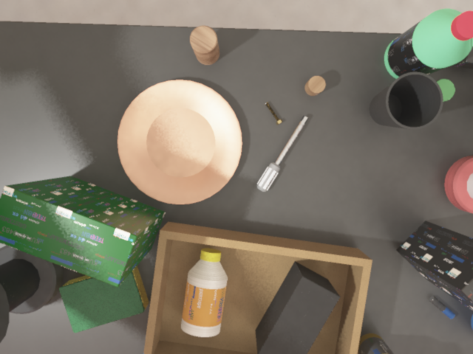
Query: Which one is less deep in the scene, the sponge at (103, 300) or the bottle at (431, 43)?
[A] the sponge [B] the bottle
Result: [B] the bottle
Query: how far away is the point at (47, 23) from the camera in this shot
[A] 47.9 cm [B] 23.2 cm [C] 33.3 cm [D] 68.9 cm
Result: [D] 68.9 cm
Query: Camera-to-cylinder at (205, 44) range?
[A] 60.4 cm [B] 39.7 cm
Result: [A] 60.4 cm
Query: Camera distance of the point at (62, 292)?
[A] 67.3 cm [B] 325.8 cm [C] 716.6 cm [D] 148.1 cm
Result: [A] 67.3 cm
